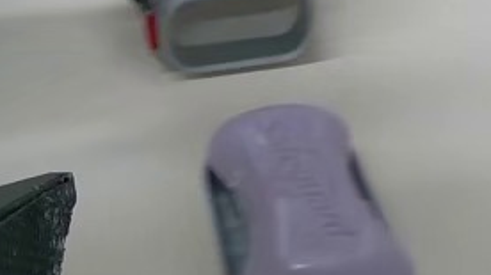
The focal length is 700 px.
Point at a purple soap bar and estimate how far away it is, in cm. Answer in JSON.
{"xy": [321, 270], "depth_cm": 18.7}
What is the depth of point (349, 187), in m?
0.21
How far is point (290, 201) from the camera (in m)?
0.20
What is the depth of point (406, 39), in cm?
31.0
